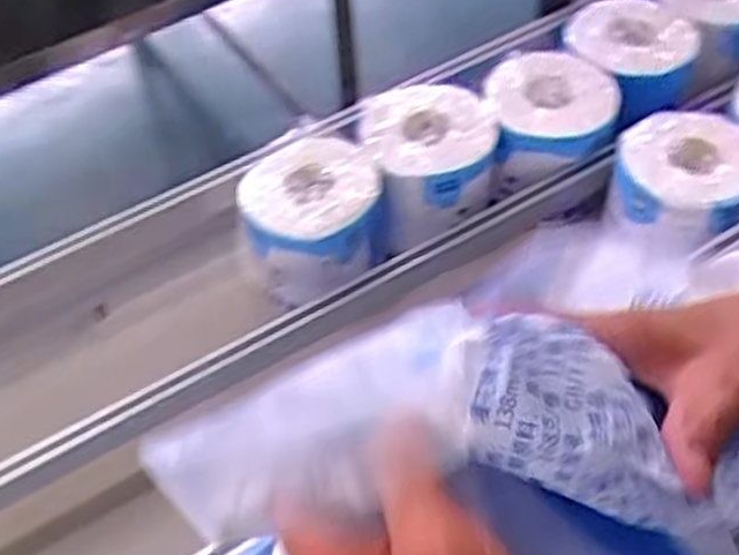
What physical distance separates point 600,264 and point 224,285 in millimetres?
410

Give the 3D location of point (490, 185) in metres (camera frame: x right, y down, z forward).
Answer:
(0.107, -0.081, 0.800)

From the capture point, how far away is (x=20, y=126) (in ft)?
8.986

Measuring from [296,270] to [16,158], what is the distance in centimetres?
229.8

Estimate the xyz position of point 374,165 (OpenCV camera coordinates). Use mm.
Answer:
(3, -95, 767)

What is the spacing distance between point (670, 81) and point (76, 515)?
64.6 cm

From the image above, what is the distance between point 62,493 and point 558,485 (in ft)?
1.537

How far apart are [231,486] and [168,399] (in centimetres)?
36.0

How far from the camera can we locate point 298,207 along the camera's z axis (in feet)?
2.425

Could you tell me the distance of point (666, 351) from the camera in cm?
38.8

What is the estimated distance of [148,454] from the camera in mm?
319

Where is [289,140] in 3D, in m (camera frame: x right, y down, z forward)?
(-0.073, -0.124, 0.808)

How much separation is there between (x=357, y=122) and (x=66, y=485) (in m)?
0.402

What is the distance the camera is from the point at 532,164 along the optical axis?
817 millimetres

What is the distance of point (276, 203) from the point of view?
0.741m

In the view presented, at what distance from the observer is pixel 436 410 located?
314 millimetres

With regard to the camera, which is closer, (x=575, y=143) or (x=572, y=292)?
(x=572, y=292)

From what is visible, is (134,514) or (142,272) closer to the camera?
(134,514)

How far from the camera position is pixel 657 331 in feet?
1.288

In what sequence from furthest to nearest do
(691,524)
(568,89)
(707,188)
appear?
(568,89) > (707,188) > (691,524)

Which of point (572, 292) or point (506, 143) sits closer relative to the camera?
point (572, 292)

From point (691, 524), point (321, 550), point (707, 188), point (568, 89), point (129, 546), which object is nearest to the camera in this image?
point (321, 550)

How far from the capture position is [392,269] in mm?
718
